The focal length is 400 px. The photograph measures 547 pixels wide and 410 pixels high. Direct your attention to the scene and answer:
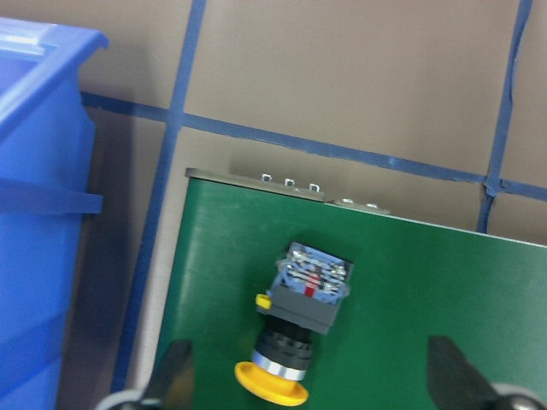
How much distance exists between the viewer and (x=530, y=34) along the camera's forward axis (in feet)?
1.02

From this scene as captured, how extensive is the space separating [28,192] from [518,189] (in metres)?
0.33

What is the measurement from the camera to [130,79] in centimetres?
29.5

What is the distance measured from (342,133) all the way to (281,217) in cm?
10.7

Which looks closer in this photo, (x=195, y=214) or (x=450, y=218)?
(x=195, y=214)

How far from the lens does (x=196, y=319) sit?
222 mm

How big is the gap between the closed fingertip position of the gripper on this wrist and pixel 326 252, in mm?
73

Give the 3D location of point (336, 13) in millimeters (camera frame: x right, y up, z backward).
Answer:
(46, 148, -304)

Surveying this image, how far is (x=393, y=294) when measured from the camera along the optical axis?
22.9 cm

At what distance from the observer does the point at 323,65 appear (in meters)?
0.30

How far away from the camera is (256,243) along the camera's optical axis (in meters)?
0.23

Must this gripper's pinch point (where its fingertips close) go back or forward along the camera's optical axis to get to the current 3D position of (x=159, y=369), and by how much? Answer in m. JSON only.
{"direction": "back", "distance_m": 0.036}

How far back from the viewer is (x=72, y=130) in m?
0.25

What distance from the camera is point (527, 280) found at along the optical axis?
23.3 centimetres

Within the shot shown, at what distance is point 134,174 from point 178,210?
42 millimetres

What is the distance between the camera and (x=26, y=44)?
0.744 ft

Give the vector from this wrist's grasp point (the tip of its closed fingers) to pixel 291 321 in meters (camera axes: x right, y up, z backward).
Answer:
(-0.004, -0.006, -0.057)

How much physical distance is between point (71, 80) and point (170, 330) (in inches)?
6.31

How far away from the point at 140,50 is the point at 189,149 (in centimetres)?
8.3

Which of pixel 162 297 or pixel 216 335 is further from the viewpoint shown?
pixel 162 297

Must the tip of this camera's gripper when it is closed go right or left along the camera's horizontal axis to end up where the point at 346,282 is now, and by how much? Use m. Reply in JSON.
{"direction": "right", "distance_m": 0.027}

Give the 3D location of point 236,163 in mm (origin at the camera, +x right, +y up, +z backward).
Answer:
(-30, 32, -297)

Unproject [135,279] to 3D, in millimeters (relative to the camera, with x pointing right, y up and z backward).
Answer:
(-103, -54, -290)

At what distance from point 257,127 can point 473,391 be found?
22.9cm

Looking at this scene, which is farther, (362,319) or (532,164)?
(532,164)
